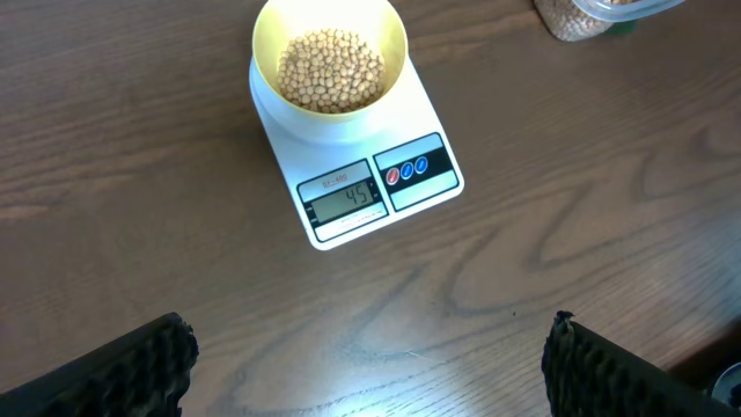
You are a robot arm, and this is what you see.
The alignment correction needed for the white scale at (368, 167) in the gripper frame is 0.4 cm to the left and 4.2 cm down.
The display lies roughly 24.1 cm from the fingertips.
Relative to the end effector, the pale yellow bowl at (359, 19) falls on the left.
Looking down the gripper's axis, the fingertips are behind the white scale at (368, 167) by 24.8 cm.
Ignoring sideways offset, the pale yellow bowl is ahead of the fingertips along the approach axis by 29.0 cm.
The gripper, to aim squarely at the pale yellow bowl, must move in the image up.
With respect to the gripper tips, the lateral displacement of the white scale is 0.4 cm to the left.
